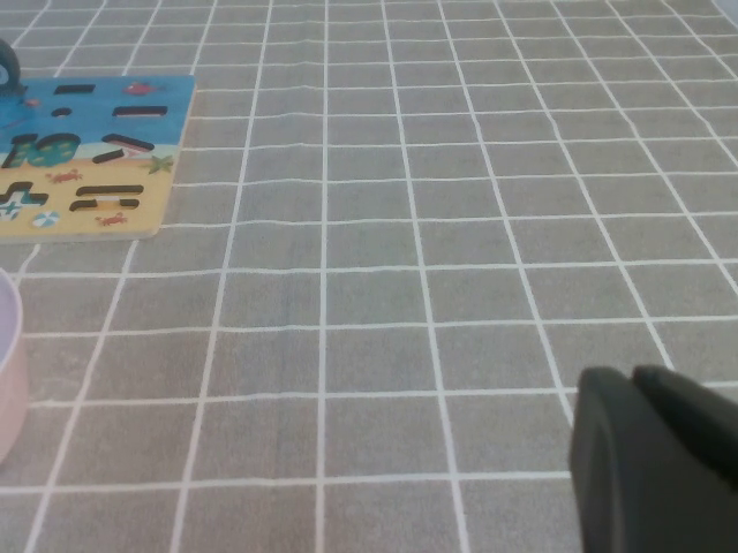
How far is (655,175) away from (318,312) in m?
0.221

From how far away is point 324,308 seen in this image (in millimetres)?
322

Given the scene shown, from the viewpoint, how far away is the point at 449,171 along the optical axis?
1.345ft

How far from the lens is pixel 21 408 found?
0.867 ft

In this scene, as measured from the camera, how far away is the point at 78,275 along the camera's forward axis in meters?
0.340

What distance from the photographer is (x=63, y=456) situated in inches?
10.33

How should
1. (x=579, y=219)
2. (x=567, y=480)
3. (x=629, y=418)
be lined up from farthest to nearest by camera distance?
1. (x=579, y=219)
2. (x=567, y=480)
3. (x=629, y=418)

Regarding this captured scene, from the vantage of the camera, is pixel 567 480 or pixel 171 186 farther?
pixel 171 186

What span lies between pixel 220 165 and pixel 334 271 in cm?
12.1

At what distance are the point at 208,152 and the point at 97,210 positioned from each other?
0.263 feet

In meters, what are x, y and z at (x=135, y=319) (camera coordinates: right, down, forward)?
(-0.102, 0.016, 0.317)

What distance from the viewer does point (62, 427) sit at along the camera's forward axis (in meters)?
0.272

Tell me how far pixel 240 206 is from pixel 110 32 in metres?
0.278

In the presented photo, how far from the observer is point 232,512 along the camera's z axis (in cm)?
24.5

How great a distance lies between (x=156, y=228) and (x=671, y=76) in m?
0.375

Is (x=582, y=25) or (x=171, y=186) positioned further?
(x=582, y=25)

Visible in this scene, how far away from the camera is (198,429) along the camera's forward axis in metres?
0.271

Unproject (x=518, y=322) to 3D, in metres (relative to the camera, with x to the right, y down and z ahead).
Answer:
(0.071, 0.017, 0.314)

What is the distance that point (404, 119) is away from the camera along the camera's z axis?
45.6 centimetres

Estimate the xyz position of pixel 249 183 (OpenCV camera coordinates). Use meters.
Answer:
(-0.063, -0.058, 0.401)

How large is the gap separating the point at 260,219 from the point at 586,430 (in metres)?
0.283

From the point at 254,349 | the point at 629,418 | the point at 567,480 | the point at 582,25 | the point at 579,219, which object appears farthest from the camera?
the point at 582,25

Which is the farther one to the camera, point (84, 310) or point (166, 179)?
point (166, 179)
